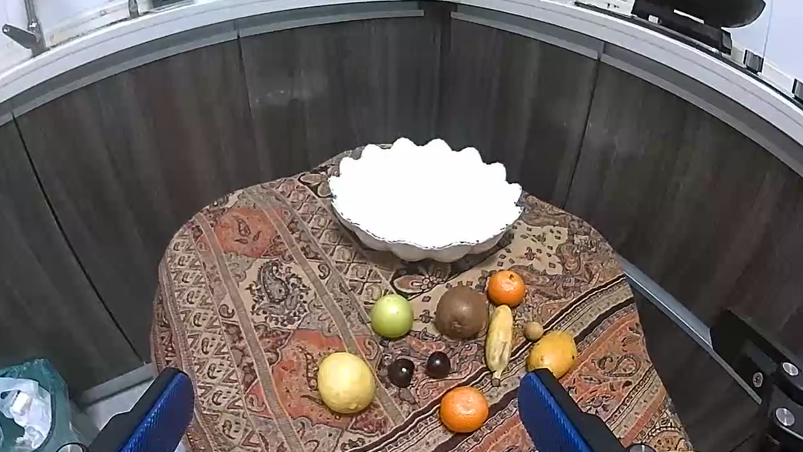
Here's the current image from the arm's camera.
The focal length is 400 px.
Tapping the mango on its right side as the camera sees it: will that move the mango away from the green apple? No
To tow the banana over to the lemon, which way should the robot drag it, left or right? Left
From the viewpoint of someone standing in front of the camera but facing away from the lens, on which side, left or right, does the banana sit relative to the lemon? Right
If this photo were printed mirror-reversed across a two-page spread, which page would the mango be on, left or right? Left
